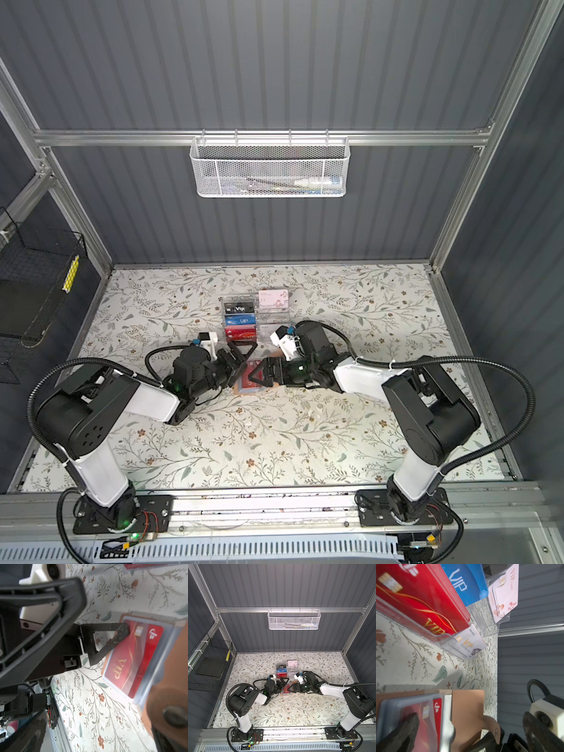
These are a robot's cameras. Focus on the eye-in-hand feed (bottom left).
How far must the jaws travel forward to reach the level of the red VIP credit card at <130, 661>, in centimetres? 5.9 centimetres
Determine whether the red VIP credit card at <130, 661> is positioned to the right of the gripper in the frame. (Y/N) Y
